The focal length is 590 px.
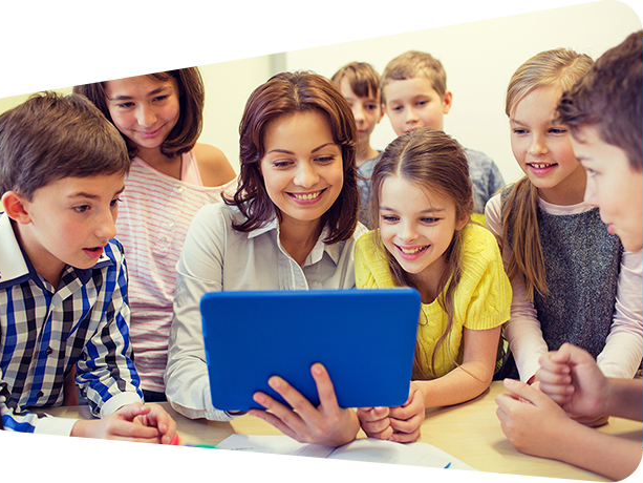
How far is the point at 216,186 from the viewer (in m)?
1.40

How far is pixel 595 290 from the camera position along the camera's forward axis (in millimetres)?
1080

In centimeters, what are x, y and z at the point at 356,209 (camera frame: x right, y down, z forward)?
(8, -7, 128)

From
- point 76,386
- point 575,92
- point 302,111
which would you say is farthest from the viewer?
point 76,386

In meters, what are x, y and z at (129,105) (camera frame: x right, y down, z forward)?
(-0.47, -0.33, 1.43)

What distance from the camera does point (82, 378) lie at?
1435 millimetres

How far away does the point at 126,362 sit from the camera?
56.0 inches

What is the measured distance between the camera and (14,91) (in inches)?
62.7

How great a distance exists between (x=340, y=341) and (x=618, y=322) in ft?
1.64

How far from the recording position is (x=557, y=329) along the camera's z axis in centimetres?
111

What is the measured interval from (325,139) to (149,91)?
0.49 meters

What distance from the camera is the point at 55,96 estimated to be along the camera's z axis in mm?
1402

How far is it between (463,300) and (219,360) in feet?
1.61

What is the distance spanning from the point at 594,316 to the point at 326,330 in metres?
0.50

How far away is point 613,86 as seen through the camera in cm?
96

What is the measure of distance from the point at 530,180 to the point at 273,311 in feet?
1.78

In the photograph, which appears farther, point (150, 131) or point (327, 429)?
point (150, 131)

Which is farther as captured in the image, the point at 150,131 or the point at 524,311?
the point at 150,131

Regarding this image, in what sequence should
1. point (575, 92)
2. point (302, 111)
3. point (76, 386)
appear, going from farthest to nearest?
point (76, 386), point (302, 111), point (575, 92)

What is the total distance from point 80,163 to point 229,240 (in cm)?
37

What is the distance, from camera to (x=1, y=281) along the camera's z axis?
54.3 inches

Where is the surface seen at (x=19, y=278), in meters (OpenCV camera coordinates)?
(-0.70, 0.09, 1.38)

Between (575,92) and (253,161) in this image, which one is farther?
(253,161)
